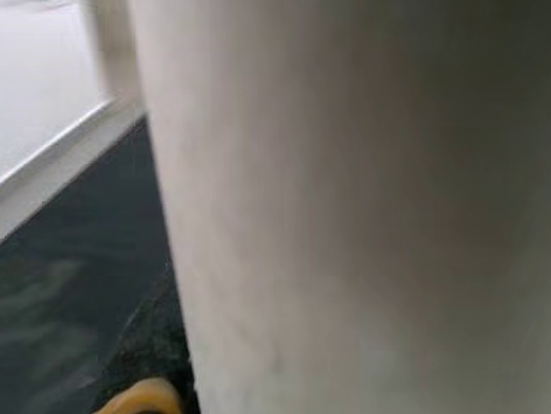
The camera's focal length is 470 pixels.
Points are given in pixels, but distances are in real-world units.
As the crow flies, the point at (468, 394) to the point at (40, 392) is 0.212 meters.
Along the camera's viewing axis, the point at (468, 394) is 0.057 meters out.
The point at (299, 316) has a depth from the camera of 0.055 meters.
